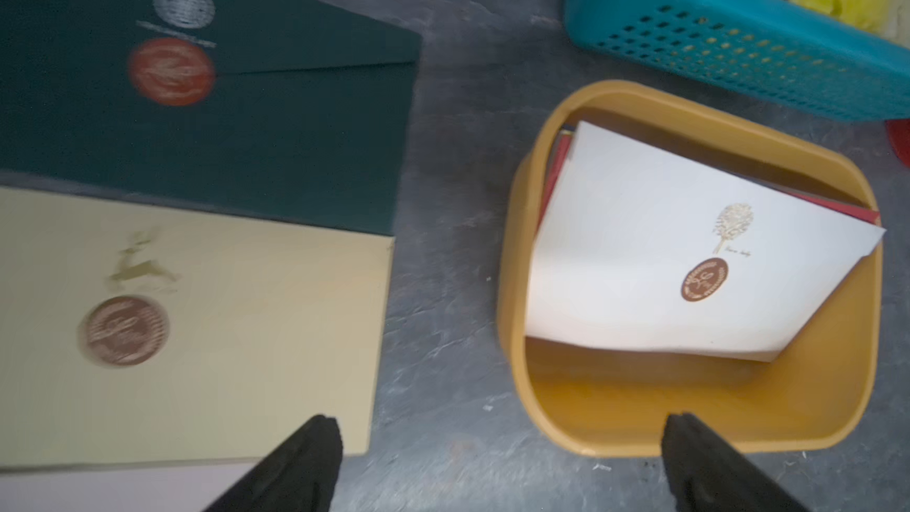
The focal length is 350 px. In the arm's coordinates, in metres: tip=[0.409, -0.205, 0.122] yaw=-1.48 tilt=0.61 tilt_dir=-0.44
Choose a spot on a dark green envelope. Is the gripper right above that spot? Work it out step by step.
Dark green envelope: at (288, 144)
Going straight down, the gripper lands at: (435, 332)
Offset right in the image ≈ -0.074 m
Offset up in the image ≈ 0.095 m
Image right, in the arm's axes = (cos(yaw), sin(yaw)) = (cos(-1.48), sin(-1.48)) = (0.091, -0.996)
Image up, in the arm's axes = (-sin(yaw), cos(yaw)) = (0.996, 0.091)
Move = offset right × image right + offset up × image up = -0.074 × (0.091, -0.996) + 0.095 × (0.996, 0.091) = (0.088, 0.082) m
Goal = tip + move = (0.409, -0.205) + (0.088, 0.082) = (0.497, -0.123) m
Length of the move = √(0.088² + 0.082²) = 0.120 m
Lined up (within 0.02 m)? 0.120 ≥ 0.02, so no
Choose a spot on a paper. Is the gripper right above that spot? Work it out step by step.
Paper: at (682, 258)
Going straight down, the gripper lands at: (435, 332)
Offset right in the image ≈ 0.128 m
Offset up in the image ≈ 0.039 m
Image right, in the arm's axes = (cos(yaw), sin(yaw)) = (cos(-1.48), sin(-1.48)) = (0.091, -0.996)
Image up, in the arm's axes = (-sin(yaw), cos(yaw)) = (0.996, 0.091)
Move = offset right × image right + offset up × image up = 0.128 × (0.091, -0.996) + 0.039 × (0.996, 0.091) = (0.050, -0.124) m
Goal = tip + move = (0.409, -0.205) + (0.050, -0.124) = (0.459, -0.329) m
Length of the move = √(0.050² + (-0.124)²) = 0.134 m
Lined up (within 0.02 m)? 0.134 ≥ 0.02, so no
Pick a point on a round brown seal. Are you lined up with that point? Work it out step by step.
Round brown seal: at (127, 324)
Going straight down, the gripper lands at: (435, 332)
Offset right in the image ≈ -0.137 m
Offset up in the image ≈ 0.015 m
Image right, in the arm's axes = (cos(yaw), sin(yaw)) = (cos(-1.48), sin(-1.48)) = (0.091, -0.996)
Image up, in the arm's axes = (-sin(yaw), cos(yaw)) = (0.996, 0.091)
Move = offset right × image right + offset up × image up = -0.137 × (0.091, -0.996) + 0.015 × (0.996, 0.091) = (0.002, 0.138) m
Goal = tip + move = (0.409, -0.205) + (0.002, 0.138) = (0.411, -0.067) m
Length of the move = √(0.002² + 0.138²) = 0.138 m
Lined up (within 0.02 m)? 0.138 ≥ 0.02, so no
